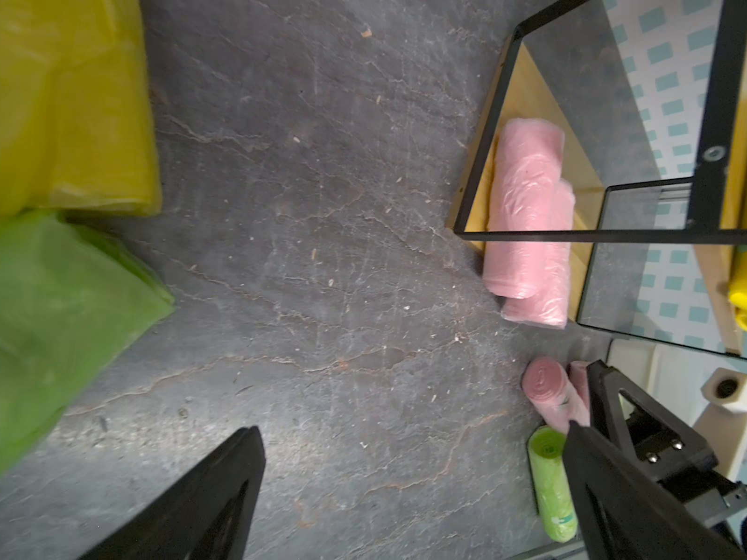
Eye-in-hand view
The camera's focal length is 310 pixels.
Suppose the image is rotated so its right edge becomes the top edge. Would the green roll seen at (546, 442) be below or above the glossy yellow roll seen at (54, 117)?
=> Above
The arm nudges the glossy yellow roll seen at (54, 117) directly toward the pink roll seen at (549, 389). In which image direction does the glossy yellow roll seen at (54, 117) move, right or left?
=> Right
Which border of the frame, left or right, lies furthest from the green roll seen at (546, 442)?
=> Left
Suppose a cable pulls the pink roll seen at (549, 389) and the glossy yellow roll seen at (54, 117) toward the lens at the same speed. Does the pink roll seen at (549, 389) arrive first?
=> No
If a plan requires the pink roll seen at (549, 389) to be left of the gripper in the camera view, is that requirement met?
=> No
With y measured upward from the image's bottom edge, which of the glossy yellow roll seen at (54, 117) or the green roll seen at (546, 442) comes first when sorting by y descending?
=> The glossy yellow roll
